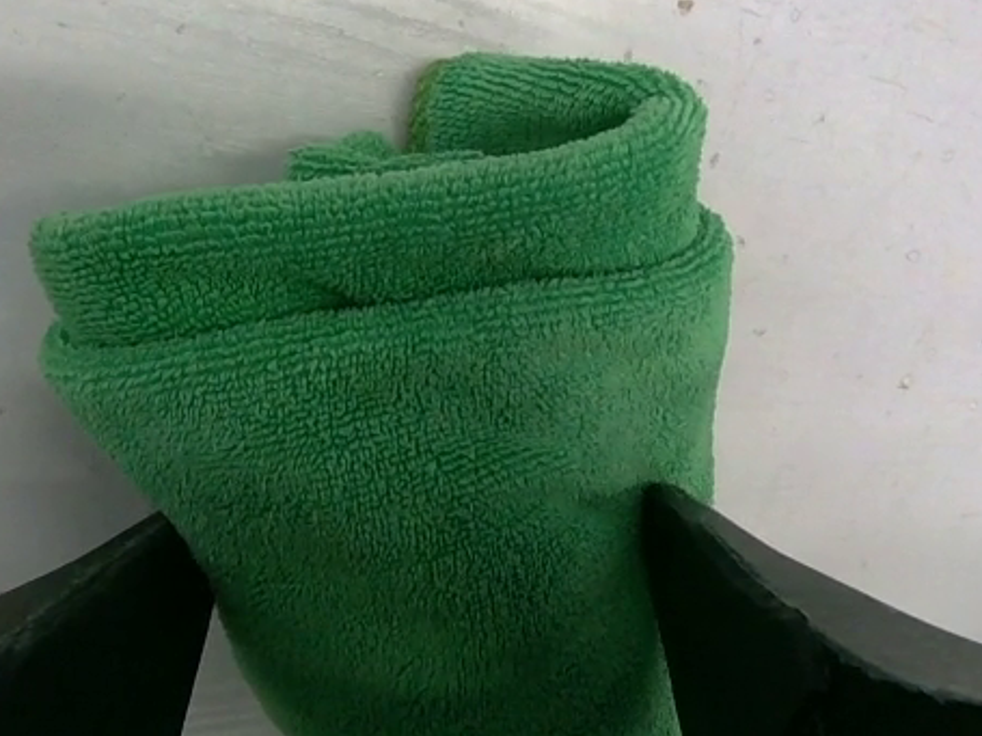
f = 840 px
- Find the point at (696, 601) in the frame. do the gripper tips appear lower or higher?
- higher
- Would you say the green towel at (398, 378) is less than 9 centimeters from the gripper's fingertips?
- yes
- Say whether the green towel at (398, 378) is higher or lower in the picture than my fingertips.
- higher
